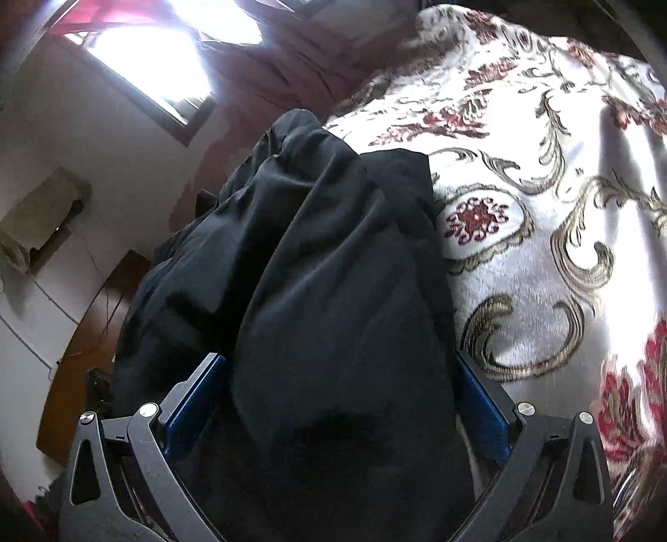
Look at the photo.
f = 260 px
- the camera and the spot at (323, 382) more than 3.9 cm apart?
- Yep
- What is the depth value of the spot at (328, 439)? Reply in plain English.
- The spot at (328, 439) sits 7.4 cm from the camera.
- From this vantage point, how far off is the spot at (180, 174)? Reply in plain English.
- The depth of the spot at (180, 174) is 113.5 cm.
